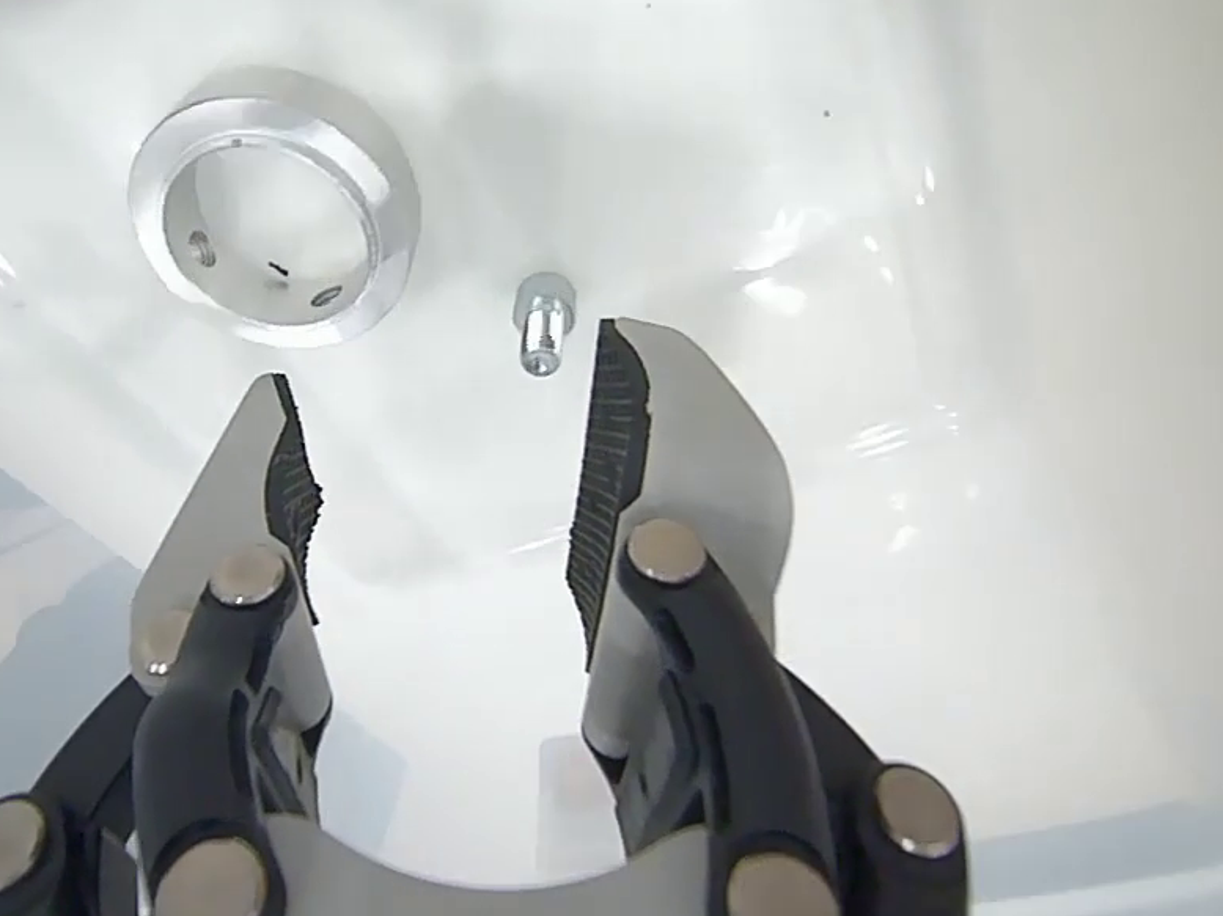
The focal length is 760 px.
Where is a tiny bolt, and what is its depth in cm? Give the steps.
Location: (539, 324)
Edges: (544, 272), (544, 376)
Apparent span = 376 - 272 = 104 px
Physical span ≈ 2.1 cm
Distance = focal length · physical span / apparent span = 760 · 2.1 / 104 = 15.3 cm
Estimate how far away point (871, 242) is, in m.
0.139
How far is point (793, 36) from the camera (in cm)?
11.6
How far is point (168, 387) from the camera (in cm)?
17.7
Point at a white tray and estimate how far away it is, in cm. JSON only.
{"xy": [1110, 217], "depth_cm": 13.2}
